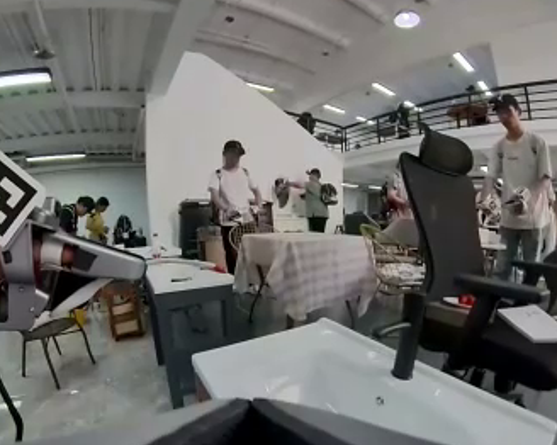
Give me the depth of the spot at pixel <362, 311>. Use a full sentence.
=> The camera sees the spot at pixel <362, 311> at a depth of 1.5 meters.
How far is the spot at pixel <192, 90> from where the picture was taken? Use a full sentence.
=> Seen from the camera, the spot at pixel <192, 90> lies at a depth of 3.5 meters.
distance from camera to the spot at pixel <421, 162>? Use a full sentence.
=> From the lens, the spot at pixel <421, 162> is about 0.9 meters away.
Is it the spot at pixel <218, 111> or the spot at pixel <345, 362> that's closer to the camera? Use a full sentence.
=> Looking at the spot at pixel <218, 111> and the spot at pixel <345, 362>, the camera sits closer to the spot at pixel <345, 362>.
How far does the camera sit from the spot at pixel <252, 255>? Use a full sentence.
=> Looking through the camera, the spot at pixel <252, 255> is about 1.7 meters away.
what depth is the spot at pixel <306, 56> at
Use a full sentence.
=> In camera coordinates, the spot at pixel <306, 56> has a depth of 6.8 meters.
Using depth, how far is the spot at pixel <345, 362> from the spot at pixel <421, 162>? Reply in plain English.
=> Straight-line distance, the spot at pixel <345, 362> to the spot at pixel <421, 162>: 0.8 meters.
